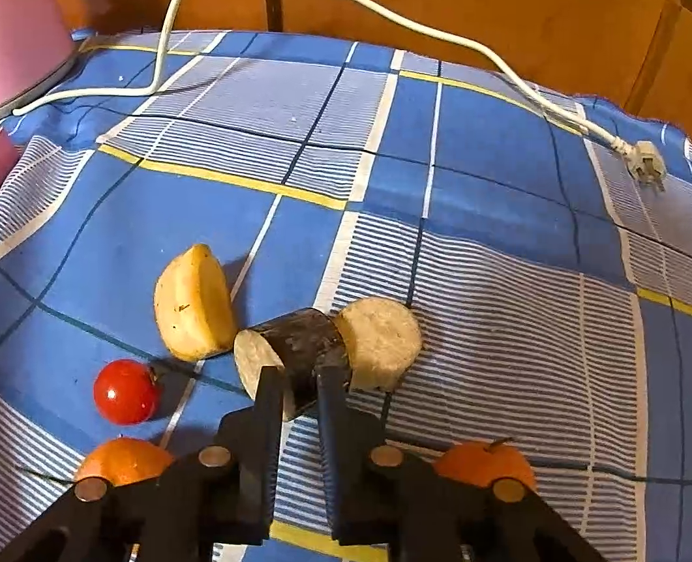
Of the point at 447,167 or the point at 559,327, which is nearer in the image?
the point at 559,327

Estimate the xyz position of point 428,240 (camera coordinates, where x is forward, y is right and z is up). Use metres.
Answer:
(0.197, 0.042, 0.020)

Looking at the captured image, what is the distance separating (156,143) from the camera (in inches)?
8.82

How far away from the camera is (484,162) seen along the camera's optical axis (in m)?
0.23

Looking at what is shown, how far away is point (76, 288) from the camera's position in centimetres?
16.1

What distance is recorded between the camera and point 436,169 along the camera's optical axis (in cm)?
22.6

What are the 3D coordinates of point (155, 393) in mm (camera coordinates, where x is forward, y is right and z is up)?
(129, -68, -41)

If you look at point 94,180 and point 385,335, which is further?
point 94,180

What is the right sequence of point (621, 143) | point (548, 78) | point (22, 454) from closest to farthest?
point (22, 454) → point (621, 143) → point (548, 78)

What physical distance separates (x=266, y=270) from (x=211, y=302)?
0.04 meters

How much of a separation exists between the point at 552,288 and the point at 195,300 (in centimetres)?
16.8

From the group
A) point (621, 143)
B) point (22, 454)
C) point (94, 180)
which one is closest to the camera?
point (22, 454)

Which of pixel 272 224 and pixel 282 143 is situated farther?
pixel 282 143

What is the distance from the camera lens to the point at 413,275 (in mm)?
186

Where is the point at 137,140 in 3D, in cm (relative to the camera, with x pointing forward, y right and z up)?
(22.5, -13.4, 9.2)

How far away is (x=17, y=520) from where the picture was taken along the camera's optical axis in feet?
0.31

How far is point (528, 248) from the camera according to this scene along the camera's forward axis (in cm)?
20.0

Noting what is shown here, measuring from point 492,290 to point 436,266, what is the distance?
30mm

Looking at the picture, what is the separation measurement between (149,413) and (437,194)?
17.8 cm

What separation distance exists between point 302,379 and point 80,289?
120mm

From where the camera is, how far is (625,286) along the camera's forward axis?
0.626 feet

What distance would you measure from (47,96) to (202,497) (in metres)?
0.35

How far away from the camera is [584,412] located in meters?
0.15
